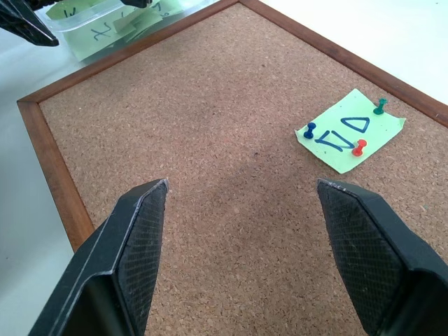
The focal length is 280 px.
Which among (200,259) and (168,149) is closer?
(200,259)

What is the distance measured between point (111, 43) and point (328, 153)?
28.1cm

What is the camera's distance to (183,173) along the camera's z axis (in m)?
0.215

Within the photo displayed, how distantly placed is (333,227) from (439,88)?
233 millimetres

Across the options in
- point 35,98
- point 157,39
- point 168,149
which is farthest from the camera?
point 157,39

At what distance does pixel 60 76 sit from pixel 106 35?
7.2cm

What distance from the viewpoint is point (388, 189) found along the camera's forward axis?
18.8 centimetres

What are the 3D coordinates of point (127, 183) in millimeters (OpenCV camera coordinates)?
(-72, 12, 216)

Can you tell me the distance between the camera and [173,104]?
0.258 meters

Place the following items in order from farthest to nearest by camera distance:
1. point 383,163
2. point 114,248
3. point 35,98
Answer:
1. point 35,98
2. point 383,163
3. point 114,248

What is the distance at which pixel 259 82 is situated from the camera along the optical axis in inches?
10.26

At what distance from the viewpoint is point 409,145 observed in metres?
0.205

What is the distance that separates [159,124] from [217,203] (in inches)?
3.76

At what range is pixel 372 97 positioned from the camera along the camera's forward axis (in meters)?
0.235

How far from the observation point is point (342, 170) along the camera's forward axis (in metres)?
0.200

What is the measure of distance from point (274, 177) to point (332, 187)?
111mm

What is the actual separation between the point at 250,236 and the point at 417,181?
12.2 cm

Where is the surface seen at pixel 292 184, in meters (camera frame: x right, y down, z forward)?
(0.053, 0.012, 0.199)

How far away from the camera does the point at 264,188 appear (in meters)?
0.200

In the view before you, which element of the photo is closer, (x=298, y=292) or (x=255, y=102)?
(x=298, y=292)

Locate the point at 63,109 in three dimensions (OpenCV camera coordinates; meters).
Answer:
(-0.156, -0.059, 0.272)

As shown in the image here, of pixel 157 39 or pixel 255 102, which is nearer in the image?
pixel 255 102

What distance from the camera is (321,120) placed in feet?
0.743
